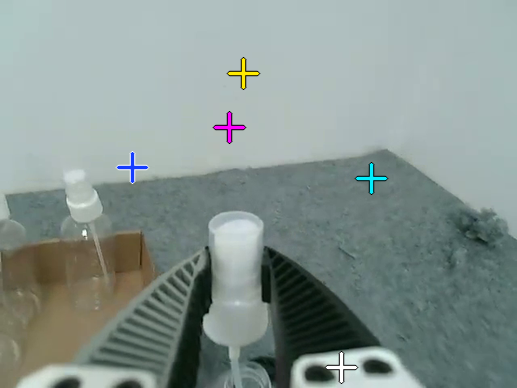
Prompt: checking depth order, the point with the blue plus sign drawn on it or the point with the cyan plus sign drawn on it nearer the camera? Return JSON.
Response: {"value": "point with the blue plus sign drawn on it"}

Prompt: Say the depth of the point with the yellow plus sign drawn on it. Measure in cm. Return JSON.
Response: {"value_cm": 50.3}

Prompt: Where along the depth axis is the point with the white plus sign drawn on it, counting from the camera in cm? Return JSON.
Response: {"value_cm": 7.4}

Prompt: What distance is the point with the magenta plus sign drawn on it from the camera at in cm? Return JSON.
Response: {"value_cm": 54.8}

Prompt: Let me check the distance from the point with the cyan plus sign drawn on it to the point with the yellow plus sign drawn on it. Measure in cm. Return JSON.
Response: {"value_cm": 32.3}

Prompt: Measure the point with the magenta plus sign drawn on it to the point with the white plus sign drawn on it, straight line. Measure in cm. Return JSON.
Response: {"value_cm": 49.6}

